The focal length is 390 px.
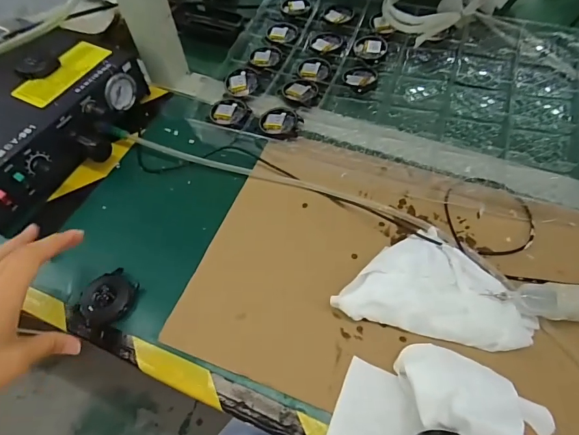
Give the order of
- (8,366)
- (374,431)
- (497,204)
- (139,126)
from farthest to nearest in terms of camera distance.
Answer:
(139,126)
(497,204)
(374,431)
(8,366)

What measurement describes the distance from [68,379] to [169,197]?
0.87 m

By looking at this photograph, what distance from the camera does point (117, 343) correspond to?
1.132 feet

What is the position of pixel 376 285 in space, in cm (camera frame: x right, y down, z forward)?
(7.3, 5.7, 32.2)

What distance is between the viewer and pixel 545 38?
51.6 centimetres

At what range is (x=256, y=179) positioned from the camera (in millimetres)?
416

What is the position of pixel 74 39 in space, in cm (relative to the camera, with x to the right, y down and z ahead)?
(-25.8, -21.4, 47.6)

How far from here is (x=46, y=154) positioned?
0.41m

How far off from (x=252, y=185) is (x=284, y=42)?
9.79 inches

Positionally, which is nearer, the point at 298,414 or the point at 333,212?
the point at 298,414

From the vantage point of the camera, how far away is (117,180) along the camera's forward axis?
1.435 feet

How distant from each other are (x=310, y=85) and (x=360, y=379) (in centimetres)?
35.1

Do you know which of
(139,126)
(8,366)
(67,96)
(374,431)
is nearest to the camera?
(8,366)

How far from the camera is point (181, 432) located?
0.96 meters

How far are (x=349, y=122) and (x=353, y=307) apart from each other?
0.24 meters

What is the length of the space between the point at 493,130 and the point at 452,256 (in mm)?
182

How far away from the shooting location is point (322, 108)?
0.47 metres

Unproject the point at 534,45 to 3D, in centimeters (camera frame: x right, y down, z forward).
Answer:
(32.6, -22.8, 51.6)

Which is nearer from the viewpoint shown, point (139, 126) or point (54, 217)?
point (54, 217)

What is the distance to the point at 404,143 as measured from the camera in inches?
17.25

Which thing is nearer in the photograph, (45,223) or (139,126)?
(45,223)

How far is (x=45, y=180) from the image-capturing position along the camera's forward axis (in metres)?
0.42

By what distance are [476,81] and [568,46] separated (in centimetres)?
12.8
